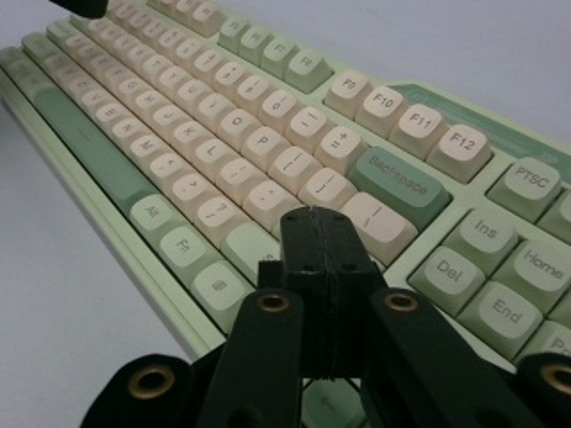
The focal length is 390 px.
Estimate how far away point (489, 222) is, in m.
0.129
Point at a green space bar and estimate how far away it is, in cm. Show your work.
Location: (122, 181)
Edges: (80, 160), (105, 136)
Span in the image = sqrt((105 - 80)^2 + (160 - 136)^2) = 35 px
Real span: about 1.6 cm
Distance = focal length * real span / span in the image = 390 * 1.6 / 35 = 17.8 cm
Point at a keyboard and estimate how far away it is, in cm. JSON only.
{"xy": [204, 127], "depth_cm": 19.2}
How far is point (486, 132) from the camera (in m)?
0.157
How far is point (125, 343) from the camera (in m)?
0.158
